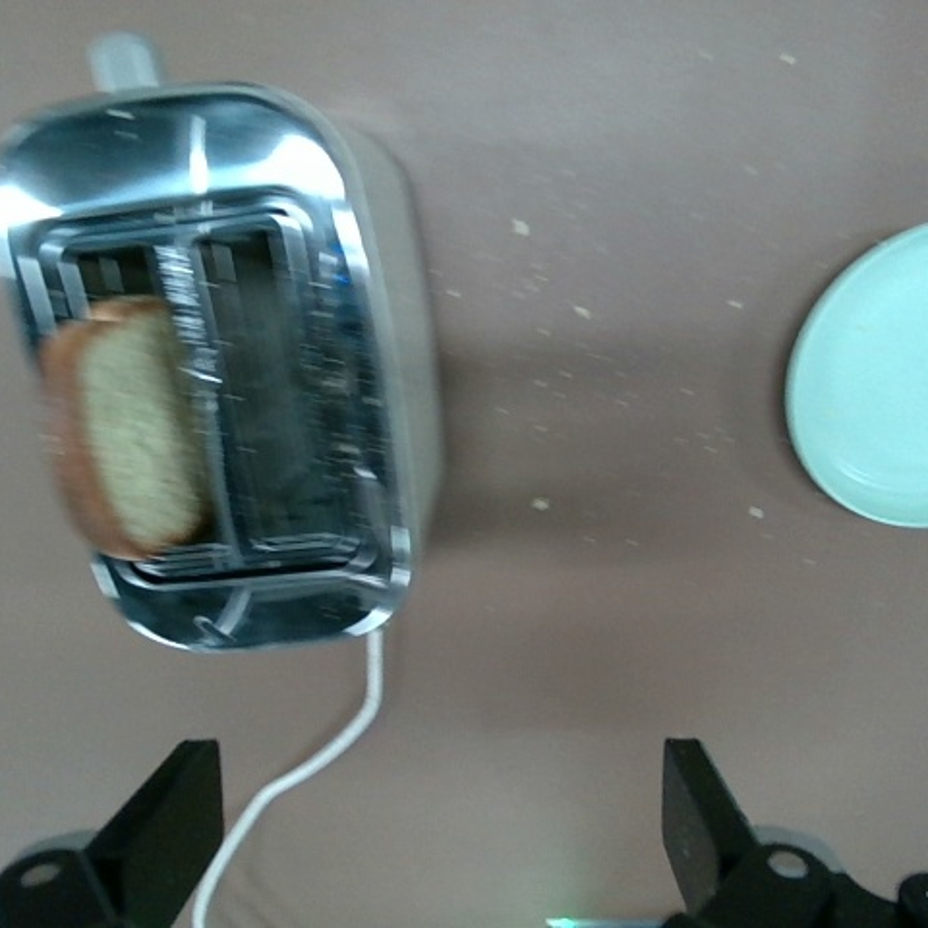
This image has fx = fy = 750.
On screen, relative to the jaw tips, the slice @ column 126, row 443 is higher.
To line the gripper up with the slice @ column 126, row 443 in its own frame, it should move 13.7 cm to the left and 6.2 cm up.
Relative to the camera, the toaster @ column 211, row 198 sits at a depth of 29.2 cm.
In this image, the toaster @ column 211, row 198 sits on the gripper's left.
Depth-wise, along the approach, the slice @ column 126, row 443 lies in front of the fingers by 14.3 cm.
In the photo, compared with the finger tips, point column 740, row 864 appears lower.
